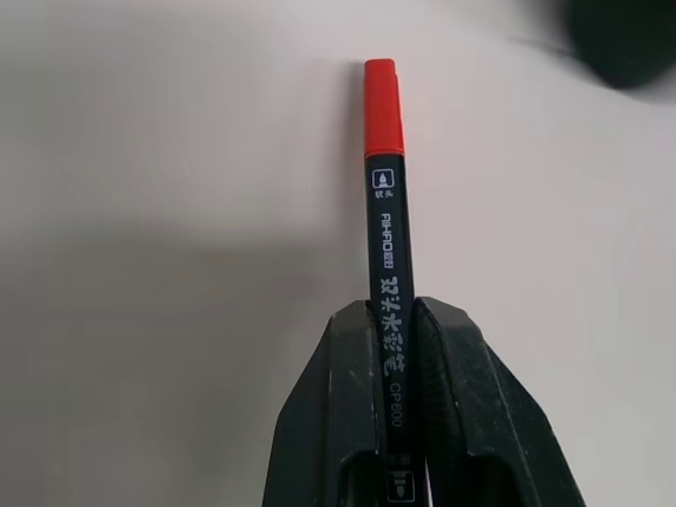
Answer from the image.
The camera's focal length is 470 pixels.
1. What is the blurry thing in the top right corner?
It is a dark, rounded object that is too blurry and cut off to identify.
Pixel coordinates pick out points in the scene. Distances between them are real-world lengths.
2. Can you estimate how far the spot at (x=440, y=310) is from the spot at (x=431, y=351)?
1.1 centimetres
3. What's the distance between the marker @ (x=384, y=242) and the spot at (x=313, y=259)?
2.1 centimetres
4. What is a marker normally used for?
It is normally used for drawing, coloring or writing.
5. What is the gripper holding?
A black marker with a red cap
